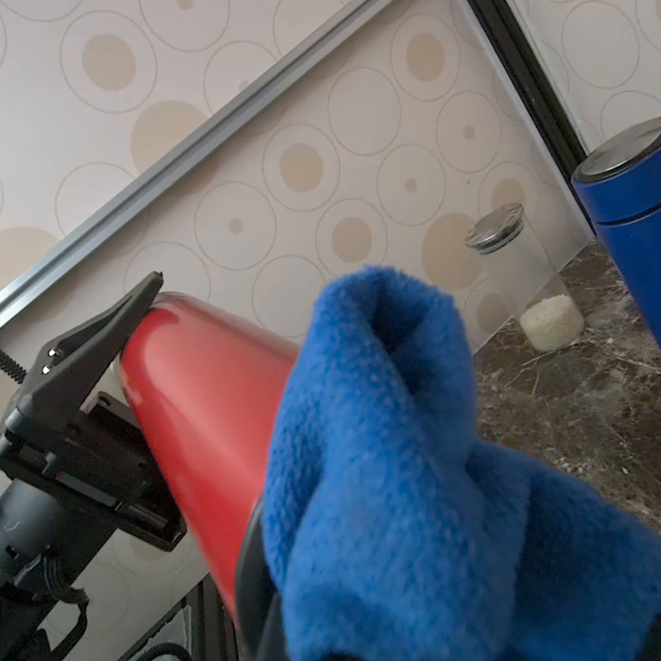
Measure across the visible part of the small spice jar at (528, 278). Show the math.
True size: about 6.1 cm
Endpoints: (501, 294), (552, 266)
Apparent size = sqrt((552 - 501)^2 + (294 - 266)^2) = 58 px
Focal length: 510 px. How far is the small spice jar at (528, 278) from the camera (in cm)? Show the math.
Depth = focal length * true size / apparent size = 510 * 6.1 / 58 = 53.6 cm
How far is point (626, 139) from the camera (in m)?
0.316
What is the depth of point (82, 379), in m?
0.235
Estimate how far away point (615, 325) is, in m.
0.550
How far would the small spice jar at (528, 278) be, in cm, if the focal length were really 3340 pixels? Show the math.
Depth = focal length * true size / apparent size = 3340 * 6.1 / 58 = 351.3 cm
